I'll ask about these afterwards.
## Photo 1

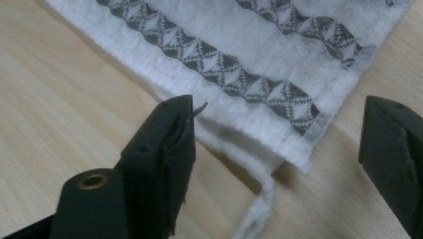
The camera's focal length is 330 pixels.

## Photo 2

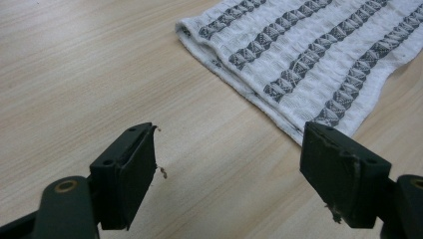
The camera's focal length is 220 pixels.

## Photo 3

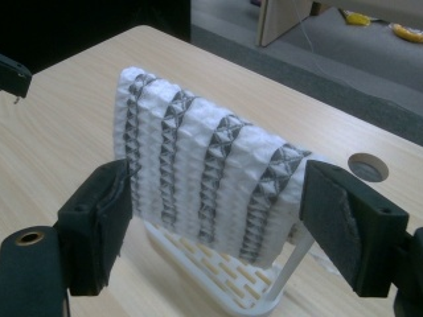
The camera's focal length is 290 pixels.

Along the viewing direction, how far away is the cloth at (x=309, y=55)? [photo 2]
About 16.9 cm
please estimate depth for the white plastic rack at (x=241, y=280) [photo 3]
About 28.1 cm
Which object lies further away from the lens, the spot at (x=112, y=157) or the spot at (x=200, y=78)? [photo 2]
The spot at (x=200, y=78)
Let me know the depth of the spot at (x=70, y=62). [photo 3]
About 54.3 cm
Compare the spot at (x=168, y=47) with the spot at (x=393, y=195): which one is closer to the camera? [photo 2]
The spot at (x=393, y=195)
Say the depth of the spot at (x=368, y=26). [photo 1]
About 11.8 cm
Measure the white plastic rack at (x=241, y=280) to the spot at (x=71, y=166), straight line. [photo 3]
About 26.2 cm
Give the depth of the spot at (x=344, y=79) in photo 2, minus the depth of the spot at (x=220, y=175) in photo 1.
4.7 cm
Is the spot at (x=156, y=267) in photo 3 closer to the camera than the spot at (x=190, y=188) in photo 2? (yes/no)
No
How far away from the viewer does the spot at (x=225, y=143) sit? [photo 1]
About 11.3 cm
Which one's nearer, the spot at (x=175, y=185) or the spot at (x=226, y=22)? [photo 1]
The spot at (x=175, y=185)
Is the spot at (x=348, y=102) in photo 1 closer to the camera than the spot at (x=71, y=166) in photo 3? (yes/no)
Yes
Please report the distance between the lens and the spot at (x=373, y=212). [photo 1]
About 10.3 cm
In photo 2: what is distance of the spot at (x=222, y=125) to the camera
About 13.6 cm
